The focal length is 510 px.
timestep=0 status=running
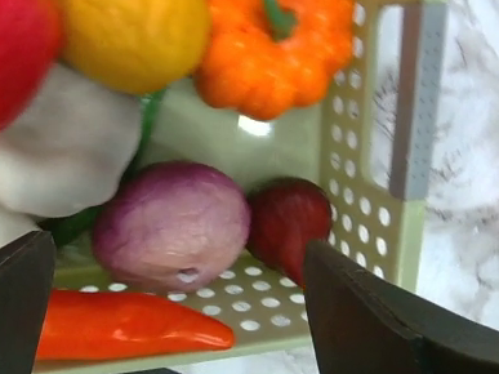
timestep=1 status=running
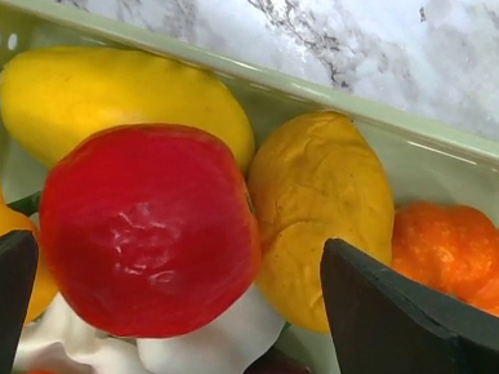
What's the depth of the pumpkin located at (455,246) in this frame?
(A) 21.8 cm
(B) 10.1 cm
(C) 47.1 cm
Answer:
A
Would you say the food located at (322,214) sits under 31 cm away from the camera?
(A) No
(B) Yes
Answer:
B
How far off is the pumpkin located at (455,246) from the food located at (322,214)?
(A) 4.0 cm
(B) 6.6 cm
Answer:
B
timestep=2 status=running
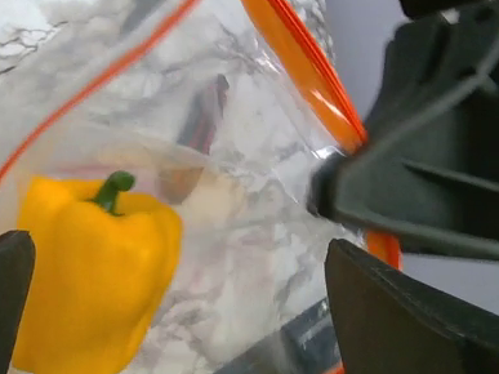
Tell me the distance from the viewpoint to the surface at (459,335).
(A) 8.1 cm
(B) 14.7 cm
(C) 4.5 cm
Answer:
A
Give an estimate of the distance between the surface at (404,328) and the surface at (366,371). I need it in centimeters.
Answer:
2.5 cm
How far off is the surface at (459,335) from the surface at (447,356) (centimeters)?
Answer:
0.4 cm
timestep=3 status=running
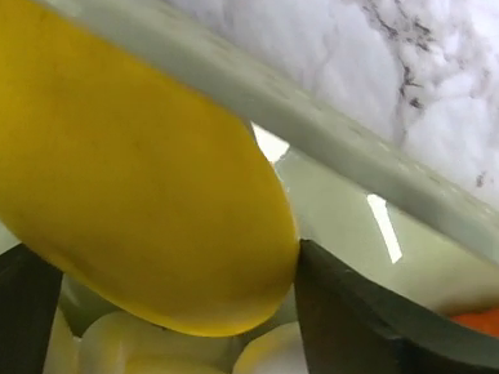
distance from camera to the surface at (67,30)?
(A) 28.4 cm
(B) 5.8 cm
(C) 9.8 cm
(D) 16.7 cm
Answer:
C
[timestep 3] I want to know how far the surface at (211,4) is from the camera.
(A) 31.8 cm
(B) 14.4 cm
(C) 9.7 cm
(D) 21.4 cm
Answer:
B
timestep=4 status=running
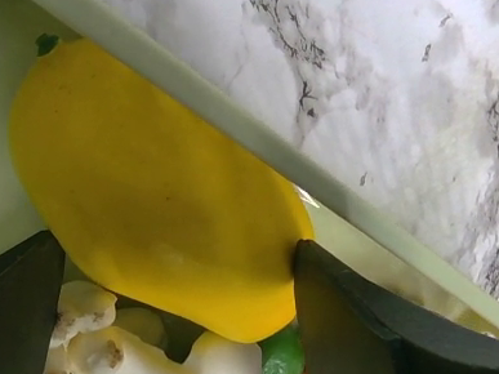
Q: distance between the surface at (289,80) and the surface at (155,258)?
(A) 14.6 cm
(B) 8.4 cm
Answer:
B
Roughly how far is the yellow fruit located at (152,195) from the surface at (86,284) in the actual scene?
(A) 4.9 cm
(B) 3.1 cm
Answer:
A
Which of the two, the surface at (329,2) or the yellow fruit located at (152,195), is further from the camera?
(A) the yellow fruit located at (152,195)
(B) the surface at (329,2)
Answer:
B
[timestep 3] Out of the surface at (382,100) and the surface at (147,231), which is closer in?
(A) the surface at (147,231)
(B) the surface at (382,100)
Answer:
A
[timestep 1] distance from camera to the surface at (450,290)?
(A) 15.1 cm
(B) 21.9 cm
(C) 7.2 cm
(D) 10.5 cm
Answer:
B
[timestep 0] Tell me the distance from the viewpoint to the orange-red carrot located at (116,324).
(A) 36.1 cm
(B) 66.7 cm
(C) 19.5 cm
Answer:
C
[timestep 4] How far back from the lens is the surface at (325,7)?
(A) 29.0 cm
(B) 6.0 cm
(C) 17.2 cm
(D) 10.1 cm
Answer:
C
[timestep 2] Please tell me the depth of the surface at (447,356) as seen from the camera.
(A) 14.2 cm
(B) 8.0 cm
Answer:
B
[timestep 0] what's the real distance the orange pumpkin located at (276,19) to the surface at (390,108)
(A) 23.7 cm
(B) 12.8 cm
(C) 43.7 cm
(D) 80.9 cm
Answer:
B
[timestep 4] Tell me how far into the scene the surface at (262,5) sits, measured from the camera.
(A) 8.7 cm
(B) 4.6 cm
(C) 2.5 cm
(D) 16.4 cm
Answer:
D
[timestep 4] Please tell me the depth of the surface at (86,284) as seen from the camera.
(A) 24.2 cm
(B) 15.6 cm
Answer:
B
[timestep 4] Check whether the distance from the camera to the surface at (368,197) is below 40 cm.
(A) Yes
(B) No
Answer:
A
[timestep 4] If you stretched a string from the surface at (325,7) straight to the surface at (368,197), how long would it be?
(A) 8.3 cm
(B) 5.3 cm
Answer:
A
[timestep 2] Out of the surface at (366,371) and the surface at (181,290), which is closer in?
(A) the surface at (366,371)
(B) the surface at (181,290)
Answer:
A
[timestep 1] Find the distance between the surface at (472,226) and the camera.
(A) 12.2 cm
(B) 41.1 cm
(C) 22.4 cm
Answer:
C
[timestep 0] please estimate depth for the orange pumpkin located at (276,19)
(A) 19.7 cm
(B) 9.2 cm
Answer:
A
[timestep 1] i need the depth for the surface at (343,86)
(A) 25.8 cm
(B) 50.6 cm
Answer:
A
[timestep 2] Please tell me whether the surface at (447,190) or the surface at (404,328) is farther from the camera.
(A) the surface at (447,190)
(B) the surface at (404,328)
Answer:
A
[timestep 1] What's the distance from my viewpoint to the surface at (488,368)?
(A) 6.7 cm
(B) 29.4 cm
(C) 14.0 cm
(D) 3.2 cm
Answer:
A
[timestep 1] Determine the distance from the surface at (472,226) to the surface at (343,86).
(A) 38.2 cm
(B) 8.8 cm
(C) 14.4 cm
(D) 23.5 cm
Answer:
B
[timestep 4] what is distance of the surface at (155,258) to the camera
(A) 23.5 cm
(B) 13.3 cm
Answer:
B
